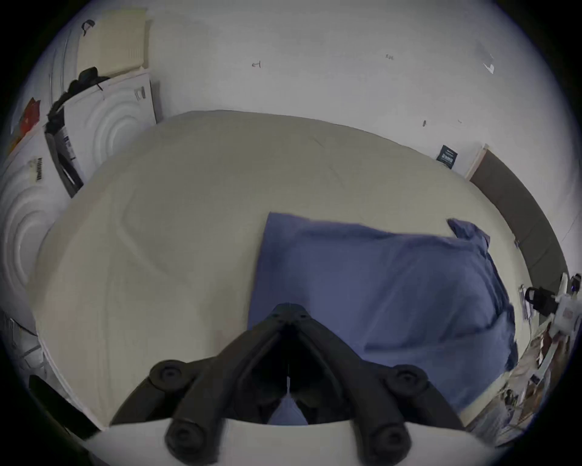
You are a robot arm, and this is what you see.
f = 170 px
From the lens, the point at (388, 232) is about 0.27 metres away.
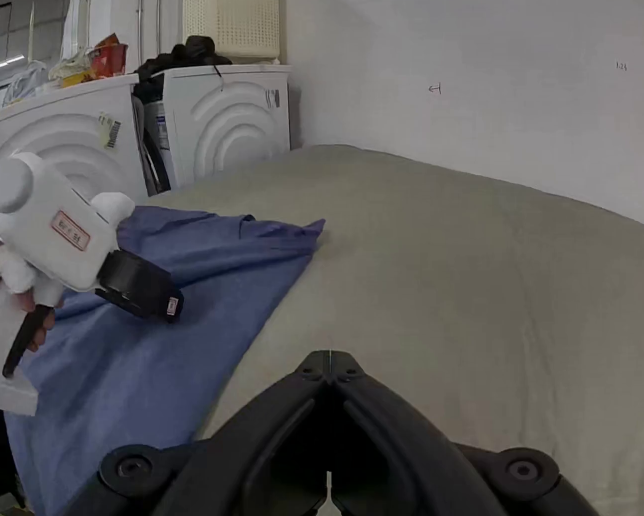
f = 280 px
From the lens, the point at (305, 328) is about 0.29 metres away.
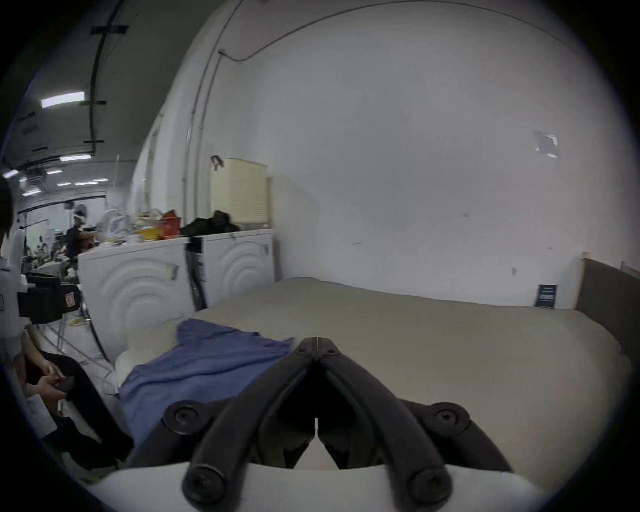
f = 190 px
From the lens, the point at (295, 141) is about 1.27 metres away.
